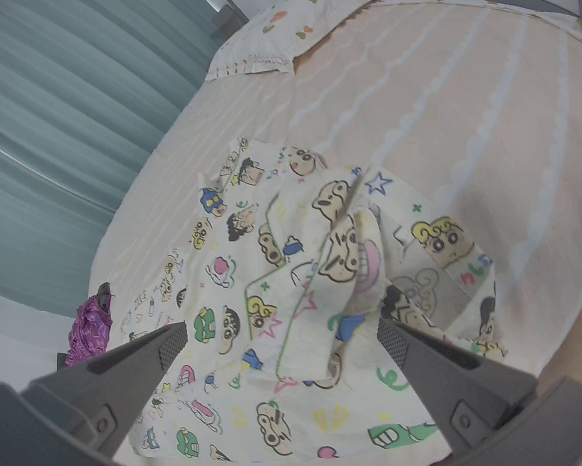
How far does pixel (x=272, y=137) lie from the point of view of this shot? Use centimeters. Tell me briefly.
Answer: From the viewpoint of this photo, pixel (x=272, y=137) is 30 centimeters away.
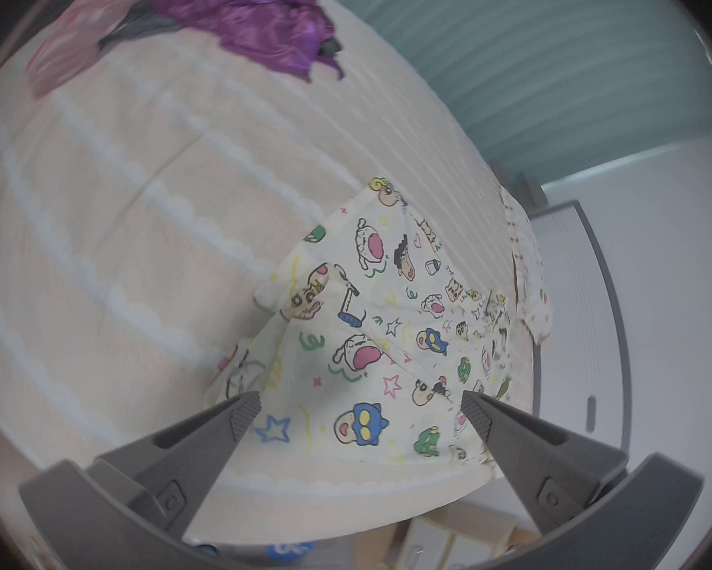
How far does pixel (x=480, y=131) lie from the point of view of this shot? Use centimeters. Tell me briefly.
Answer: From the viewpoint of this photo, pixel (x=480, y=131) is 109 centimeters away.
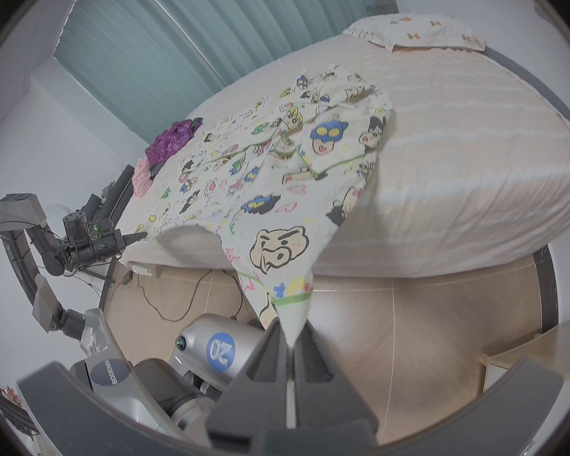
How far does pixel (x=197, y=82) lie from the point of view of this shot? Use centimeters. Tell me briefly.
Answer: From the viewpoint of this photo, pixel (x=197, y=82) is 131 centimeters away.
